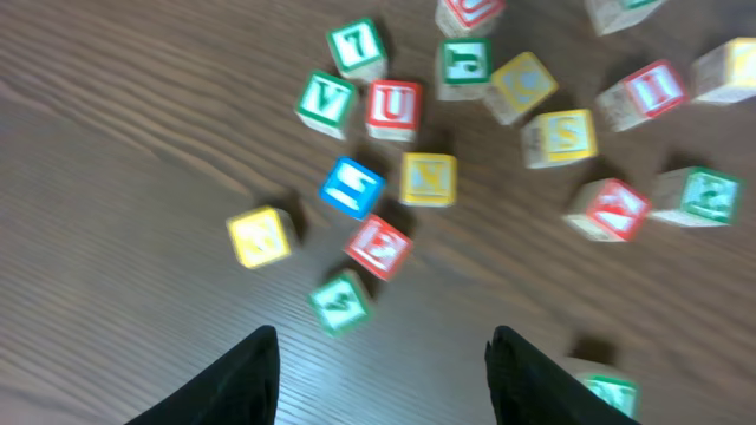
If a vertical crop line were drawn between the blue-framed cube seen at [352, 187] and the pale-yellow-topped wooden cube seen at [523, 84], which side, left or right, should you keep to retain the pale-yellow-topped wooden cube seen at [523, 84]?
Right.
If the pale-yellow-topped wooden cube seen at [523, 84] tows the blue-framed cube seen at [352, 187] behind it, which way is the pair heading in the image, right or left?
Right.
